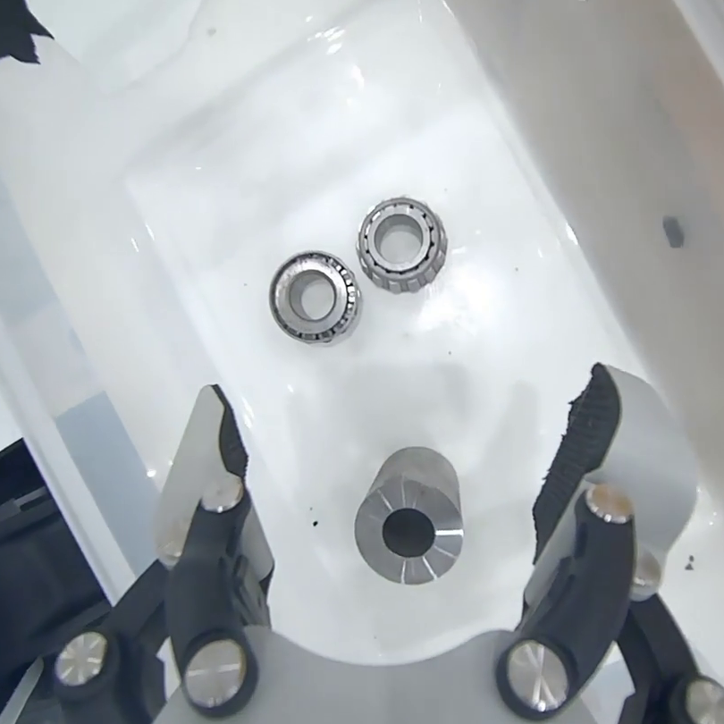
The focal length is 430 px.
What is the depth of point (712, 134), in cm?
9.1
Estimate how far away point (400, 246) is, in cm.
18.1
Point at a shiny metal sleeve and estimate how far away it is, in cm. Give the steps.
Pixel: (412, 517)
Opposite edges: (357, 515), (461, 515)
Apparent size = 461 − 357 = 104 px
Actual size ≈ 3.6 cm
Distance = focal length × actual size ÷ apparent size = 430 × 3.6 ÷ 104 = 14.9 cm
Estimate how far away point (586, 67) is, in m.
0.12
